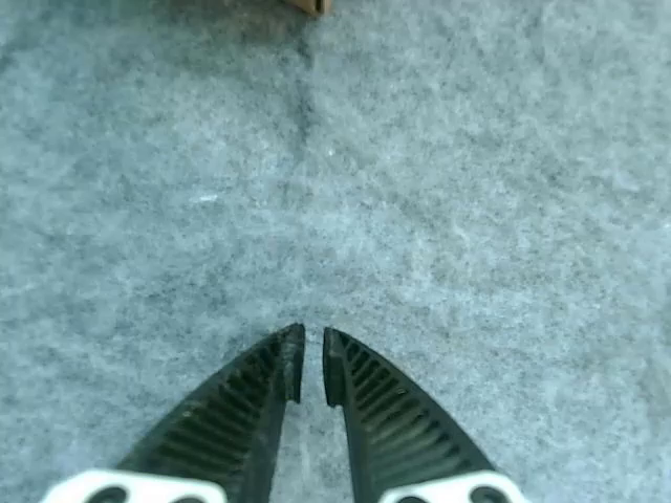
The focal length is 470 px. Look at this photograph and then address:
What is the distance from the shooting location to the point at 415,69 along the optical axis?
0.476 ft

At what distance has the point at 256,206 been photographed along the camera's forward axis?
0.135m

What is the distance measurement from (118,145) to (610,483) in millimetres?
171

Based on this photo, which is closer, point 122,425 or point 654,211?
point 122,425

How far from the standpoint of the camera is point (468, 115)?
0.145 metres

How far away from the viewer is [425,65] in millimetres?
146

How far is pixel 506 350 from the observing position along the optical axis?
0.453 ft

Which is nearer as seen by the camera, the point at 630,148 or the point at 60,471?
the point at 60,471

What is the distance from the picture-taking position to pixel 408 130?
14.2cm

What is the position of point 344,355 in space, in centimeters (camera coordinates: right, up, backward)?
(-0.1, -2.5, -11.2)

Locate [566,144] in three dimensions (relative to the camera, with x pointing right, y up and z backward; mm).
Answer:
(68, 33, -147)

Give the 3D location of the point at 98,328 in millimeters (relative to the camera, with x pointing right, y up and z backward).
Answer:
(-67, -20, -127)

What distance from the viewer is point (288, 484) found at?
4.96 inches

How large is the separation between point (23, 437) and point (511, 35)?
7.12 inches

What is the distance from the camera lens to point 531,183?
0.144 meters

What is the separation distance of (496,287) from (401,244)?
3.1 centimetres

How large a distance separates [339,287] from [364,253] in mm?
12

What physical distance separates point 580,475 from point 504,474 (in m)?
0.022

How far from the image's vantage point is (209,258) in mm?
132

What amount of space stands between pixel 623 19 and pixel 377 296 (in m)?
0.122
